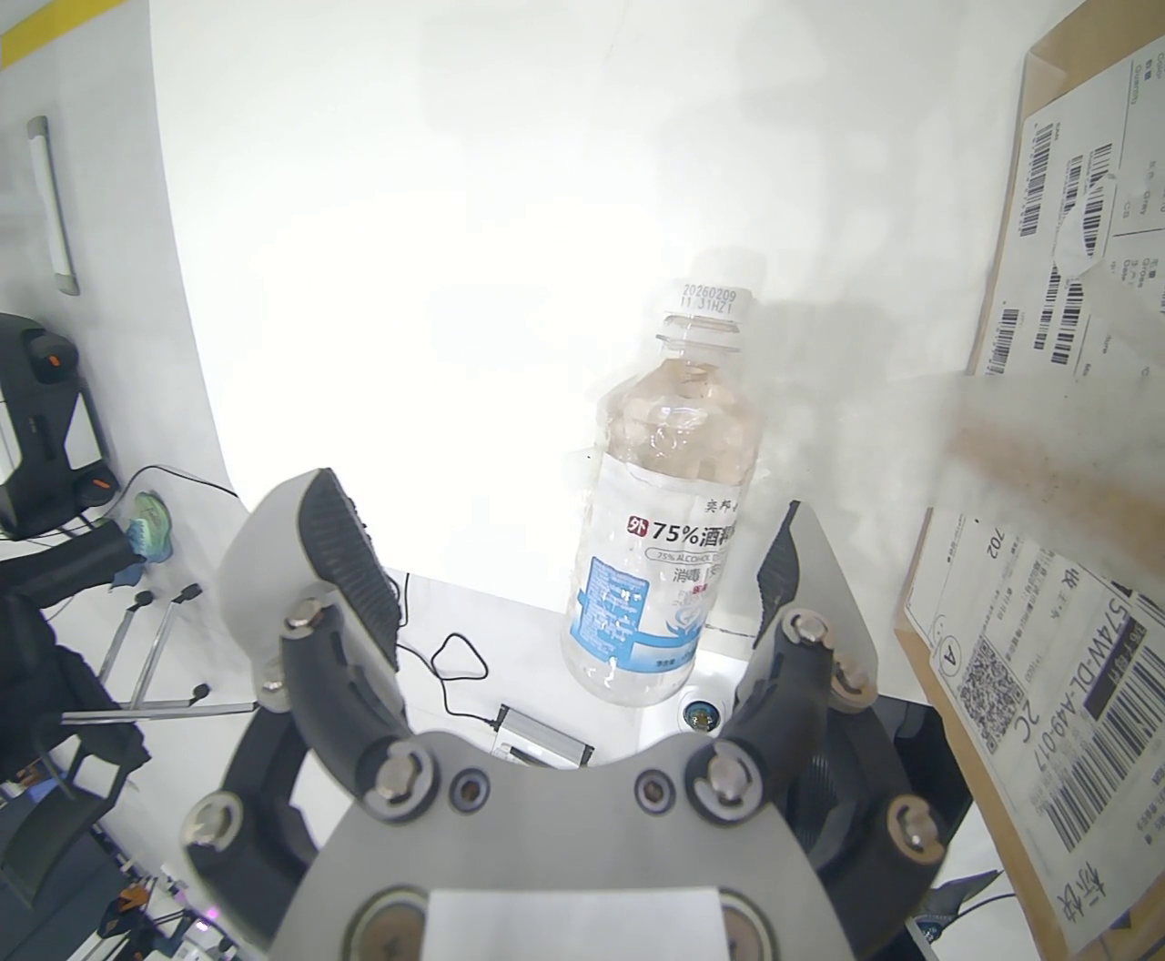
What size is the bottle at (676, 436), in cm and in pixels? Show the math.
Actual span ≈ 17.2 cm
Edge pixels: (632, 705), (702, 285)
Span in pixels = √((702 - 632)² + (705 - 285)²) = 426 px
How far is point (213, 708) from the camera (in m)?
1.518
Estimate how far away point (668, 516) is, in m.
0.160
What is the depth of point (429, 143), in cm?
19.2
